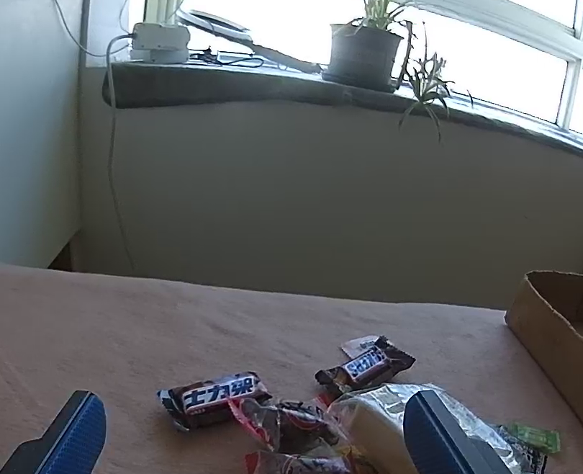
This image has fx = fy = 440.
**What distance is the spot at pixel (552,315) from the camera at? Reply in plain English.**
Along the camera's viewing axis, the spot at pixel (552,315) is 0.363 m out.

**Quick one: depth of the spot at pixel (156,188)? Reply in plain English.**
The estimated depth of the spot at pixel (156,188) from the camera is 0.776 m.

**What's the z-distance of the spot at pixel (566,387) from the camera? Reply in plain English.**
In this image, the depth of the spot at pixel (566,387) is roughly 0.336 m.

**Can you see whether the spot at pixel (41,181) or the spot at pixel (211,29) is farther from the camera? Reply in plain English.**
Of the pair the spot at pixel (41,181) and the spot at pixel (211,29), the one farther out is the spot at pixel (211,29).

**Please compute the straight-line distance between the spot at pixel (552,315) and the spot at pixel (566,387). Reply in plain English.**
Measured point to point, the spot at pixel (552,315) and the spot at pixel (566,387) are 0.070 m apart.

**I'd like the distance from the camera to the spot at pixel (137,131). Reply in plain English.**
Looking through the camera, the spot at pixel (137,131) is about 0.738 m away.

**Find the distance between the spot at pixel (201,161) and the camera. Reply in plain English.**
The camera is separated from the spot at pixel (201,161) by 0.767 m.

